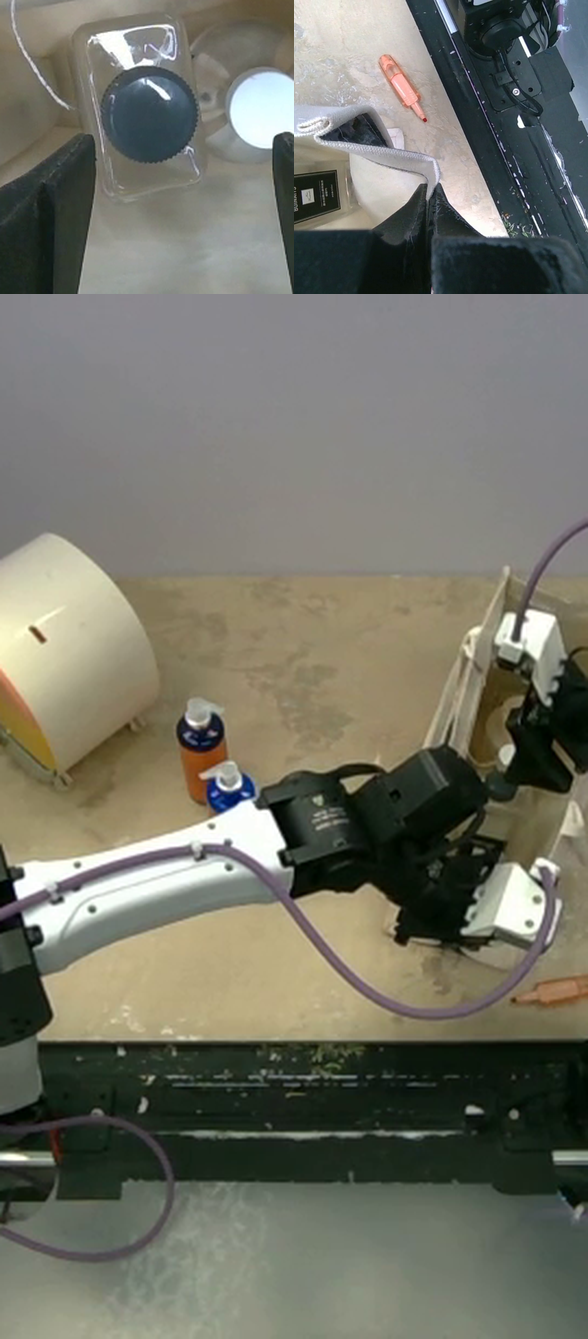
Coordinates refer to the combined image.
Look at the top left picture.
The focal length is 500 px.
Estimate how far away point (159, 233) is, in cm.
24.2
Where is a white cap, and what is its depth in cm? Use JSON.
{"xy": [268, 104], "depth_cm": 19.0}
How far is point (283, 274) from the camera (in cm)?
20.7
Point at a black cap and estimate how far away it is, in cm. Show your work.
Pixel: (147, 110)
Edge pixels: (100, 114), (198, 114)
Span in the image = 198 − 100 = 98 px
Real span ≈ 3.3 cm
Depth = focal length × real span ÷ span in the image = 500 × 3.3 ÷ 98 = 16.8 cm
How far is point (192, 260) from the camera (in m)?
0.222
